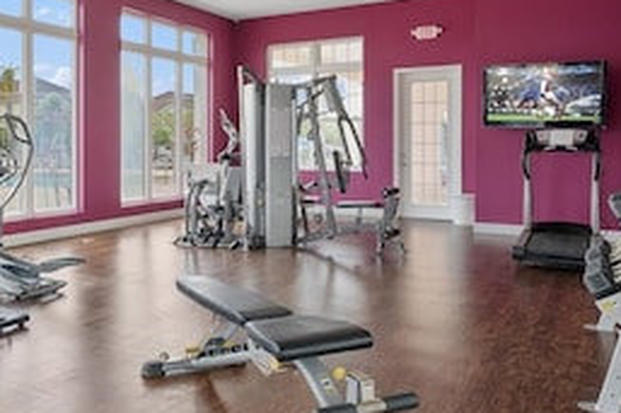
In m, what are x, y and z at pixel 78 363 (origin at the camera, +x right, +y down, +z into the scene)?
(-1.22, 0.83, 3.54)

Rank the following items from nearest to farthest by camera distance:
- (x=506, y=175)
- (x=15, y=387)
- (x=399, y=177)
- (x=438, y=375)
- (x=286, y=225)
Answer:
(x=15, y=387), (x=438, y=375), (x=286, y=225), (x=506, y=175), (x=399, y=177)

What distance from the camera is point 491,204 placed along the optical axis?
9515mm

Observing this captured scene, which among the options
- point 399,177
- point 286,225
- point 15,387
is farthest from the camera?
point 399,177

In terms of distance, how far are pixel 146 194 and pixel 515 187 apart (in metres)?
4.79

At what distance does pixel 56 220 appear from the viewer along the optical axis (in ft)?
25.9

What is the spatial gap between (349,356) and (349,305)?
4.13 feet

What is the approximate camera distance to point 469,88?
1038cm

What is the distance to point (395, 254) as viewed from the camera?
7.60 meters

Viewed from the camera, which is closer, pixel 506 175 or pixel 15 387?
pixel 15 387

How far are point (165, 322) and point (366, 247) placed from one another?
3.87 meters

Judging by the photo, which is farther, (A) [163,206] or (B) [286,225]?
(A) [163,206]

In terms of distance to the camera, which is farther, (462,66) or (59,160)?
(462,66)

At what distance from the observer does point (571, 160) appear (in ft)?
30.0

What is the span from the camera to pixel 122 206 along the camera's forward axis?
9.19 meters

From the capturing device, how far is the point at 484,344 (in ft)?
14.5

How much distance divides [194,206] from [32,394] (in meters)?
4.97

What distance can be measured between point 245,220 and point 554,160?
12.5ft

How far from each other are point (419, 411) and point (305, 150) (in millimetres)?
8688

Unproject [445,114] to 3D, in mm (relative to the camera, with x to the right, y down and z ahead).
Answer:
(1881, -1407, 11037)

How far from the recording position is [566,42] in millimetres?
9005

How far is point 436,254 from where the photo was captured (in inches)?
305

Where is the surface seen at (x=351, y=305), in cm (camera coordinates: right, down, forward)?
(23, 68, 520)
